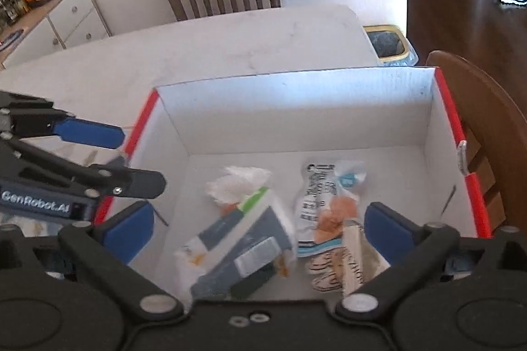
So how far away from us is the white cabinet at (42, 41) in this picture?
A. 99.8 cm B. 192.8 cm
A. 99.8 cm
